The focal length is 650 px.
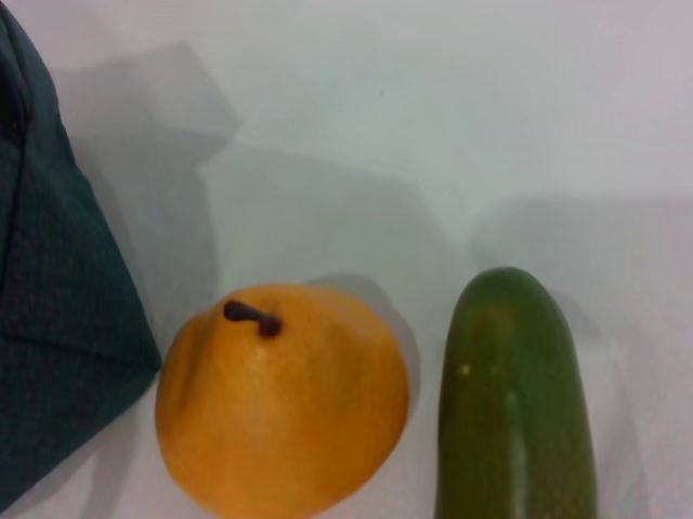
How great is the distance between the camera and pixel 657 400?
0.693 ft

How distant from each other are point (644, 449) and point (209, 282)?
0.16 metres

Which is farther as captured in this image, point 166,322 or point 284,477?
point 166,322

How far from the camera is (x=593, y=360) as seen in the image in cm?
21.7

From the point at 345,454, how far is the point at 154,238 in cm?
12.1

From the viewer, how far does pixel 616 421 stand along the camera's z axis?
211mm

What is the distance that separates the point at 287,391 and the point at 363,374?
2.9 centimetres

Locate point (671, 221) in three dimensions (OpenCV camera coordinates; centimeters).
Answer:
(11.1, -1.4, 23.0)

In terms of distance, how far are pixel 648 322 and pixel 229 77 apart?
0.18 metres

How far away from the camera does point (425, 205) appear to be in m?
0.24

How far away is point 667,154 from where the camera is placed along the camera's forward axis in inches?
9.40

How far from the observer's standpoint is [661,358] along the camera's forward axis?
216mm

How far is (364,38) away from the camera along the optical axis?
0.882ft

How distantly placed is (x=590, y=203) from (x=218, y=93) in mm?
151

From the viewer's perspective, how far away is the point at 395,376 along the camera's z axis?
0.19 m

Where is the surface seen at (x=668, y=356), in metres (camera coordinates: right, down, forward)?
(0.102, 0.031, 0.215)

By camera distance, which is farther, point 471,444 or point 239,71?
point 239,71

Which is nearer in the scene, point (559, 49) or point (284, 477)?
point (284, 477)

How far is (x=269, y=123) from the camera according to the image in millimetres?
260

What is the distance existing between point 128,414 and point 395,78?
0.16 metres

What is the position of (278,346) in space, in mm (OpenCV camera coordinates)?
(-17, 19, 148)
